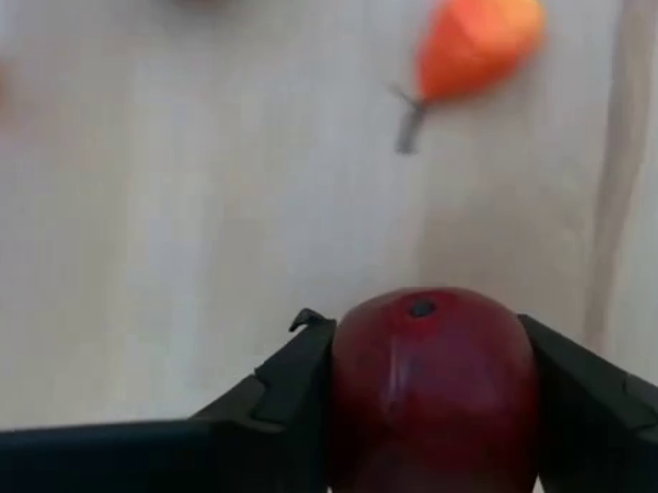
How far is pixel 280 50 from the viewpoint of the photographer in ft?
0.47

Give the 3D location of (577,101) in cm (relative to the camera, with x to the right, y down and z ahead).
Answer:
(7.0, -4.1, 12.3)

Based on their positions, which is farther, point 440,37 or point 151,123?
point 151,123

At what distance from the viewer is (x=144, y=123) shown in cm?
15.4

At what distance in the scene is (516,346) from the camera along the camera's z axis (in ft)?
0.26

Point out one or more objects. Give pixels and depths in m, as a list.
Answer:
- dark red toy ball (432, 383): 0.074 m

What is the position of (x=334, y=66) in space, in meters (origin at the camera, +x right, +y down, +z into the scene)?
(0.002, -0.054, 0.140)

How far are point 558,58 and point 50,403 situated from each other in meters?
0.19

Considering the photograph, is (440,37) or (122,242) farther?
(122,242)

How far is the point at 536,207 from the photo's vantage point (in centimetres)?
12.6

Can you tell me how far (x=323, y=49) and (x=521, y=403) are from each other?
0.11 meters

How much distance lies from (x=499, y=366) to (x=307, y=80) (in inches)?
4.04

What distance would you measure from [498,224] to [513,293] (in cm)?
2.0

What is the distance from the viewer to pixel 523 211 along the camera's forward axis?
0.13 metres

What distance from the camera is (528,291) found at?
126 millimetres

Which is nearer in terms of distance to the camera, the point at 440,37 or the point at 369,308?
the point at 369,308

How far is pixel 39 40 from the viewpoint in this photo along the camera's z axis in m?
0.16

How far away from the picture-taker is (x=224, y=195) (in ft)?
0.48
